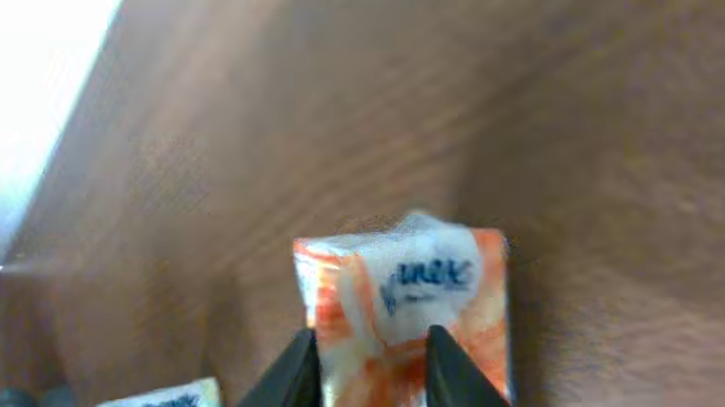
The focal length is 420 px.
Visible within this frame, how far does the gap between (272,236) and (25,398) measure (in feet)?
1.194

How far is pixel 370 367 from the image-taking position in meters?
0.090

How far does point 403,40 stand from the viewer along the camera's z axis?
140mm

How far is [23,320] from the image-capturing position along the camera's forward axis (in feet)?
1.933

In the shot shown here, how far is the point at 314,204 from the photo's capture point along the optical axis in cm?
17.1

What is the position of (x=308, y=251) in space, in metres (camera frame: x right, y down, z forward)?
(-0.012, 0.011, 0.094)

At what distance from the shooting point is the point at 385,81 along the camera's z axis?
0.145 metres

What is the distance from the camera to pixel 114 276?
1.114 feet

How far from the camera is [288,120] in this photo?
0.599ft

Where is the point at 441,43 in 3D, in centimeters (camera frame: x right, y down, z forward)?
(2.5, -5.0, 12.9)

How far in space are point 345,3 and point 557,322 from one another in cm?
13.2

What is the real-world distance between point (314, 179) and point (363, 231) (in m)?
0.034

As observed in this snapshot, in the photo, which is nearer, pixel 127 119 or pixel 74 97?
pixel 127 119

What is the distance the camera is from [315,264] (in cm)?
9.2

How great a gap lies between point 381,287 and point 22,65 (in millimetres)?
424

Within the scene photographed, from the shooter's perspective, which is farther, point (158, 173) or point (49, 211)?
point (49, 211)

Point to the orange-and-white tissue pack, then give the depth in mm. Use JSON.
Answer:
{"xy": [401, 295], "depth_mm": 94}

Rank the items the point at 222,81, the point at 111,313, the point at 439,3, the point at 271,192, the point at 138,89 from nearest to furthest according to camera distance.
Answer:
the point at 439,3, the point at 271,192, the point at 222,81, the point at 138,89, the point at 111,313
